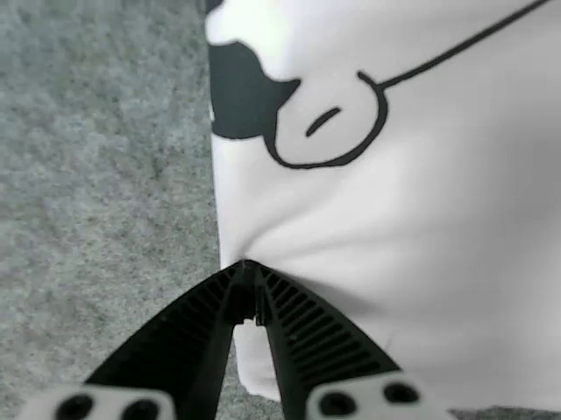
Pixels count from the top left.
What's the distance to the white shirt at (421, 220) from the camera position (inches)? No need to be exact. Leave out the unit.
5
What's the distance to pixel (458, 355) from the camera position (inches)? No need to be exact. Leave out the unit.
6
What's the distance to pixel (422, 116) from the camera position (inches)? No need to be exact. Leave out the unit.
5
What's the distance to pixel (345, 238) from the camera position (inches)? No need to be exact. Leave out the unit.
5
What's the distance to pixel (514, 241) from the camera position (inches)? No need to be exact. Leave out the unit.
5
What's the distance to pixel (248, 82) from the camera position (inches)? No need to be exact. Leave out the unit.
5
